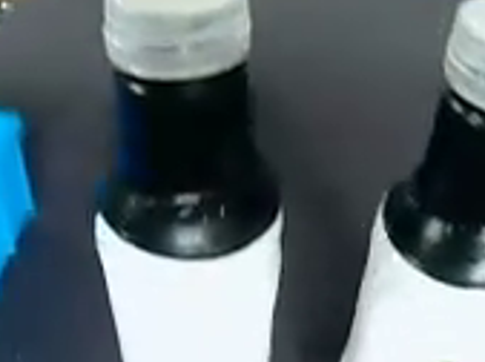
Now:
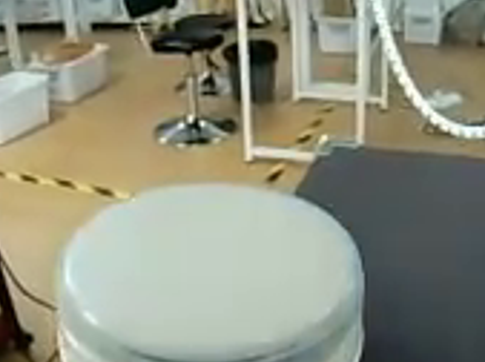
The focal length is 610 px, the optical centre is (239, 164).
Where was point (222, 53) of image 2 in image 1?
out of view
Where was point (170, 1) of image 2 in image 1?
out of view
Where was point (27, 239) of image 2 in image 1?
out of view
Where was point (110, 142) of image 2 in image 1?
out of view
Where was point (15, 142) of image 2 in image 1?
out of view
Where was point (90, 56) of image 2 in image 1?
out of view
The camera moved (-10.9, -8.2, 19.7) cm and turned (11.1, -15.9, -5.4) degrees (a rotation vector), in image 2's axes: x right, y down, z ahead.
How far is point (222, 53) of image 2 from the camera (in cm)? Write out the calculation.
In image 1: out of view, so can't triangulate
Depth ≈ 284.1 cm
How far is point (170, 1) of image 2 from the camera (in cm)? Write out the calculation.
In image 1: out of view, so can't triangulate
Depth ≈ 258.5 cm
